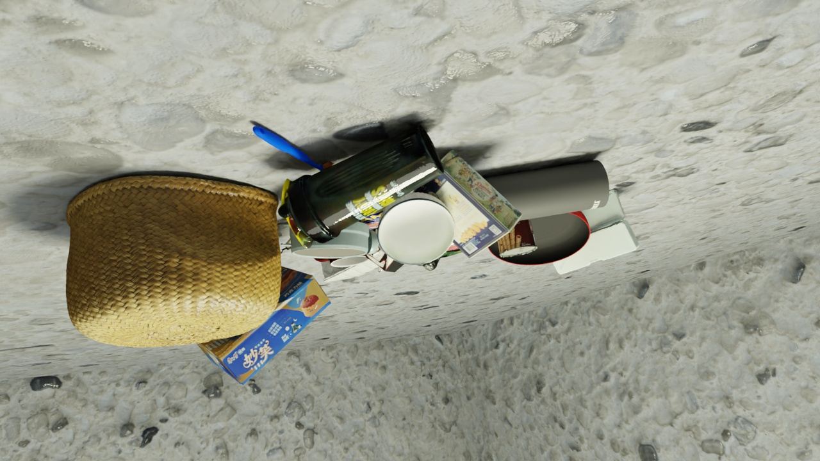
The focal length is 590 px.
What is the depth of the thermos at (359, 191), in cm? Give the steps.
Edge pixels: (279, 214), (433, 144)
True size across the line of sight ≈ 22.5 cm
Size in the image = √((433 − 279)² + (214 − 144)²) = 169 px
Depth = focal length × true size ÷ size in the image = 590 × 22.5 ÷ 169 = 78.6 cm
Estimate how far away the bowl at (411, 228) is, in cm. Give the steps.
Edge pixels: (377, 230), (454, 229)
True size across the line of sight ≈ 11.9 cm
Size in the image = √((454 − 377)² + (230 − 229)²) = 77 px
Depth = focal length × true size ÷ size in the image = 590 × 11.9 ÷ 77 = 91.2 cm
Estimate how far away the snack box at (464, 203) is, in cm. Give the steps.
Edge pixels: (441, 160), (513, 228)
True size across the line of sight ≈ 15.4 cm
Size in the image = √((513 − 441)² + (228 − 160)²) = 99 px
Depth = focal length × true size ÷ size in the image = 590 × 15.4 ÷ 99 = 91.8 cm
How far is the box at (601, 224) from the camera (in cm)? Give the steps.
Edge pixels: (553, 263), (632, 231)
True size across the line of sight ≈ 18.4 cm
Size in the image = √((632 − 553)² + (263 − 231)²) = 85 px
Depth = focal length × true size ÷ size in the image = 590 × 18.4 ÷ 85 = 127.7 cm
